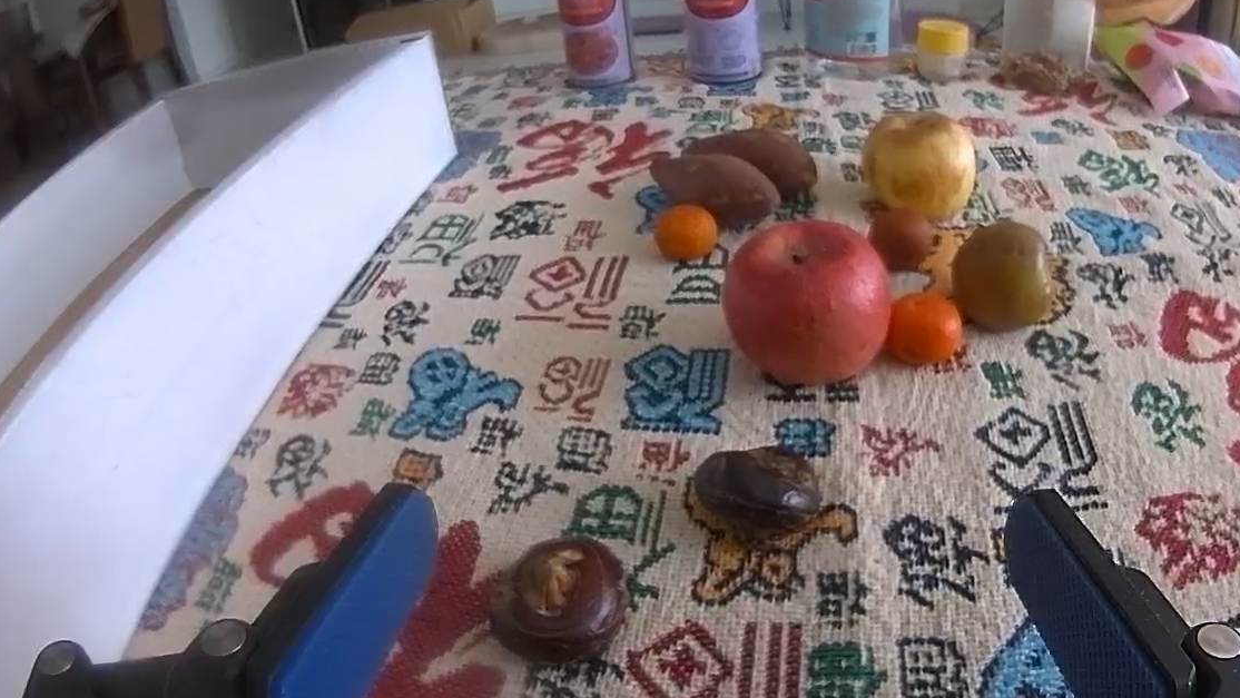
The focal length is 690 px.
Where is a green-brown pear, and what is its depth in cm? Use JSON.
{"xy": [1000, 275], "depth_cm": 27.3}
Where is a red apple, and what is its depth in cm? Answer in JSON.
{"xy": [807, 303], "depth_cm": 24.4}
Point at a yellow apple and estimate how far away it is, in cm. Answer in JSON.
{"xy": [917, 166], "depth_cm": 34.4}
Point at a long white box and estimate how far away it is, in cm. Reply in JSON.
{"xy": [171, 269], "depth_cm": 21.9}
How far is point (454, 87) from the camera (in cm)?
63.6
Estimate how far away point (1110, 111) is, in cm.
49.7
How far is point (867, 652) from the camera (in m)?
0.180
